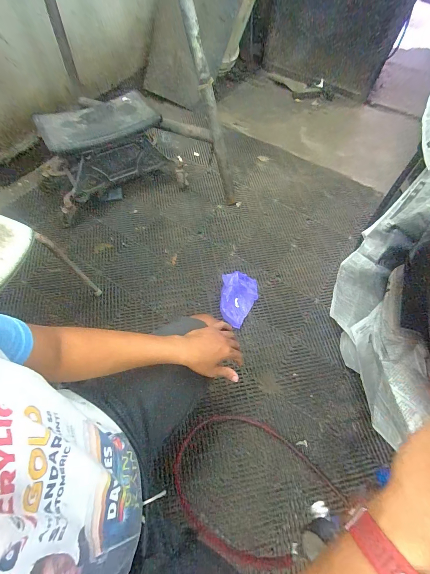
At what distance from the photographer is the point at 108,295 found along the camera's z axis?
1.030 metres

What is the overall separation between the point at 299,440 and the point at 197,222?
964 millimetres

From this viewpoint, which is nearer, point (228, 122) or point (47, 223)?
point (47, 223)

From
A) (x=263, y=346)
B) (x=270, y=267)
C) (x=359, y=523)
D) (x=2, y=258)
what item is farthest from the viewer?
(x=270, y=267)

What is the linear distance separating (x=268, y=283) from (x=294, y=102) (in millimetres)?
1460

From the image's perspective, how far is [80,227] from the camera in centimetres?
116.4

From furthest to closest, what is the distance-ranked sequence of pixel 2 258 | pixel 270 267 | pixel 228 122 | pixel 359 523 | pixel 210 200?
pixel 228 122 → pixel 210 200 → pixel 270 267 → pixel 2 258 → pixel 359 523

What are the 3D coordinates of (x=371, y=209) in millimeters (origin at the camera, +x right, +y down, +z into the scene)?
(778, -386, 1304)

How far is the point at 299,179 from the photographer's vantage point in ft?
4.709

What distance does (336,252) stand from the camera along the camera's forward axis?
1.172 meters

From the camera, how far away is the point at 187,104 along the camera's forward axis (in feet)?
5.514

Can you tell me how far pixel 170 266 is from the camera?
112.1 cm

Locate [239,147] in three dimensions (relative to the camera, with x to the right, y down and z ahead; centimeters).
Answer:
(13.9, -79.0, 148.1)

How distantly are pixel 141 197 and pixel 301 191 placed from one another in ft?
2.698

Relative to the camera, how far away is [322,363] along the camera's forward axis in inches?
37.23

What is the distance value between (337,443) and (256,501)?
0.990ft

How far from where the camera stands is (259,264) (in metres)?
1.129

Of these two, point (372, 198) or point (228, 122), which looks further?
point (228, 122)

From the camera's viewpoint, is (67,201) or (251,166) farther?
(251,166)

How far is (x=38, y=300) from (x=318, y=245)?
3.905 ft

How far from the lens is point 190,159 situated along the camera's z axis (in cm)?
150.4

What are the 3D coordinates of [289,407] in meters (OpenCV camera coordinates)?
(0.244, 0.396, 0.865)

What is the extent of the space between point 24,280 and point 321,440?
3.937 feet
